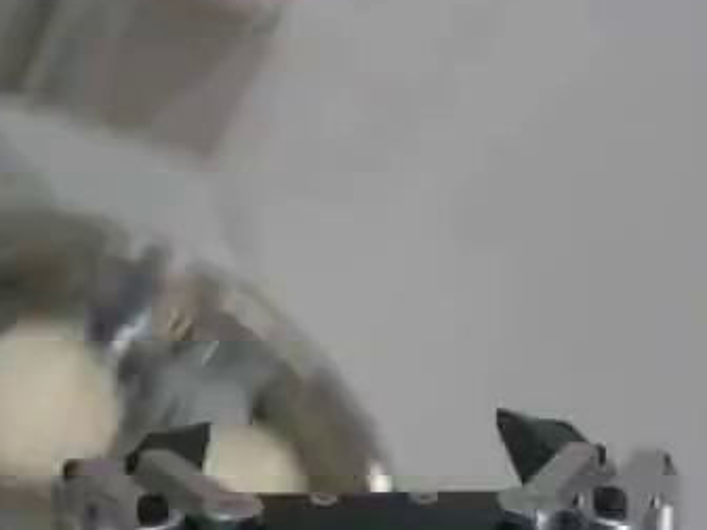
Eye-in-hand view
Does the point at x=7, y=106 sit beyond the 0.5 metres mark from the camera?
yep
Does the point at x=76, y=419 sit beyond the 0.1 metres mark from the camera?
yep
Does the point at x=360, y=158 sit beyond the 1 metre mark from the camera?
nope
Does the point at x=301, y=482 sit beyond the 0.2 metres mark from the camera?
yep
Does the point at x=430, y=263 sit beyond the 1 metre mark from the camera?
nope
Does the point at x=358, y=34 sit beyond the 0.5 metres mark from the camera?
yep
